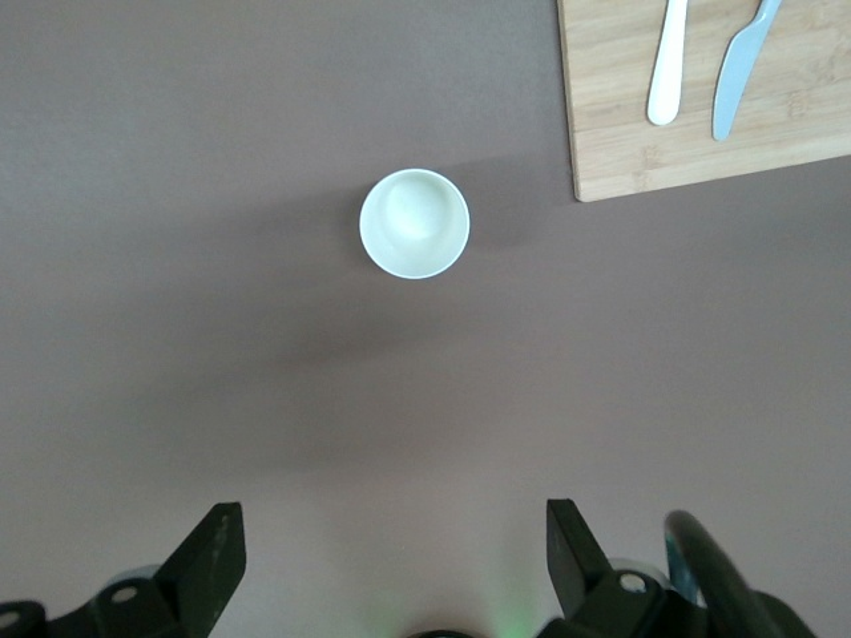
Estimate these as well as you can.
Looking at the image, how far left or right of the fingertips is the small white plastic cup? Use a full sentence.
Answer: The horizontal offset in the image from the tool tip to the small white plastic cup is 0.003 m right.
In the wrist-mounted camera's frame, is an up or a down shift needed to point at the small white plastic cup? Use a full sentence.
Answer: In the wrist camera image, pointing straight at the small white plastic cup requires the gripper to move up.
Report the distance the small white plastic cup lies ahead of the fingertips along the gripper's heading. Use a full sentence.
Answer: Moving straight along its axis, the tool tip reaches the level of the small white plastic cup after 0.286 m.
